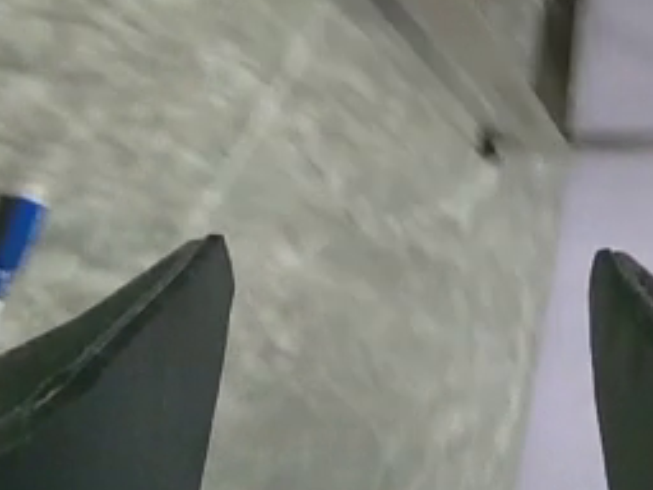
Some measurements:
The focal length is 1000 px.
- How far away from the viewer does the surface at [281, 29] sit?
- 46.9 cm
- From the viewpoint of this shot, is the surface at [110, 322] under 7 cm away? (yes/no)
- no
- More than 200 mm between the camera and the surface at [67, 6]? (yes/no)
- yes
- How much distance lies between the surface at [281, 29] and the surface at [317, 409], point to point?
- 19.5 cm
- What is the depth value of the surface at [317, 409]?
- 52.8 cm
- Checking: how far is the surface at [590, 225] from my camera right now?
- 85.6 cm
